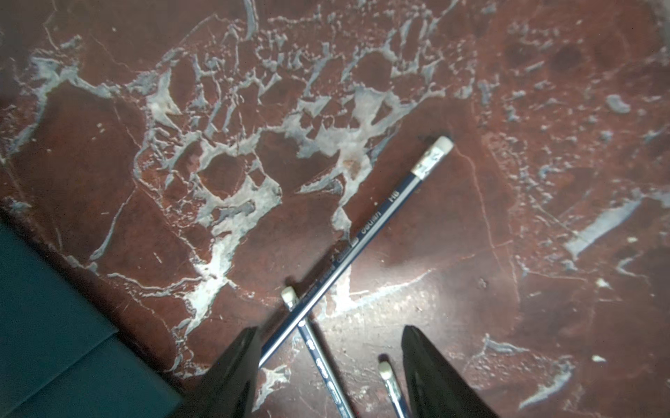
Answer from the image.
sensor-to-slanted pencil located at (366, 231) distance - 11.5 cm
camera range to point (485, 378) - 13.0 cm
deeper object, point (524, 386) vs point (172, 355) - point (172, 355)
depth reading for point (562, 204) - 10.7 cm
the slanted pencil located at (366, 231) to point (152, 55) straight line - 13.2 cm
which farther point (222, 304) or point (152, 55) - point (222, 304)
spatial distance point (485, 378) to point (524, 386) - 2.0 cm
